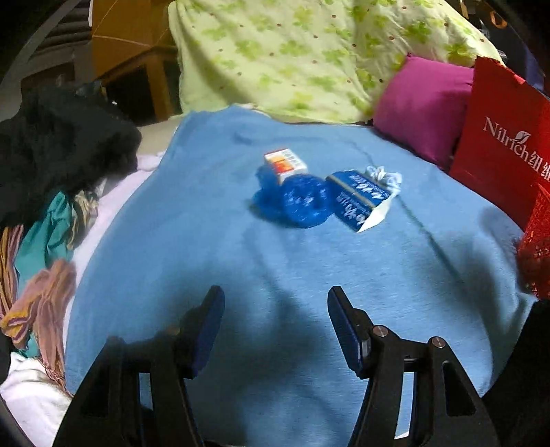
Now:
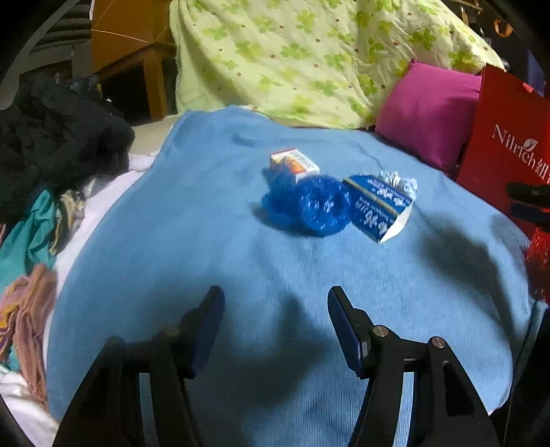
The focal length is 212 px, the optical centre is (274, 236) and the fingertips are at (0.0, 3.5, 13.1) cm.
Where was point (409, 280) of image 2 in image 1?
[382, 267]
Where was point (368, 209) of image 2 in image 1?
[348, 202]
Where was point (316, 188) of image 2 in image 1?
[297, 186]
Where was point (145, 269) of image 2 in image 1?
[153, 263]
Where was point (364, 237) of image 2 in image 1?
[344, 228]
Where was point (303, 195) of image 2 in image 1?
[286, 193]
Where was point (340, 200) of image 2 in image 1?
[317, 196]
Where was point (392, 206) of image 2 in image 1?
[370, 199]
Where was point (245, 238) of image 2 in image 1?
[240, 232]
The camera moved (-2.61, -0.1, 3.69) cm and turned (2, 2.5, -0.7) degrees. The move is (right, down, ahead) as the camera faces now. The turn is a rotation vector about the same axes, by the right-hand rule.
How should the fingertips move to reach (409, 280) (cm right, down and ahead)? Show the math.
Same point in image 1: (382, 267)
Lens distortion: too large to triangulate
Depth by eye ~ 18.1 cm
Right of the camera ~ 13.8 cm
Down from the camera ~ 4.6 cm
Offset = (right, down, depth) - fingertips = (13.8, 4.6, 18.1) - (0.0, 3.5, 13.1) = (13.8, 1.1, 5.0) cm
Between the fingers? no
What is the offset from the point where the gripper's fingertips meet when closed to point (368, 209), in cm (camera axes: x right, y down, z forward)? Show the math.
Same point in image 1: (348, 202)
Lens distortion: too large to triangulate
Depth by eye ~ 23.0 cm
Right of the camera ~ 11.1 cm
Down from the camera ~ -3.2 cm
Offset = (right, down, depth) - fingertips = (11.1, -3.2, 23.0) - (0.0, 3.5, 13.1) = (11.1, -6.7, 9.9) cm
Between the fingers? no
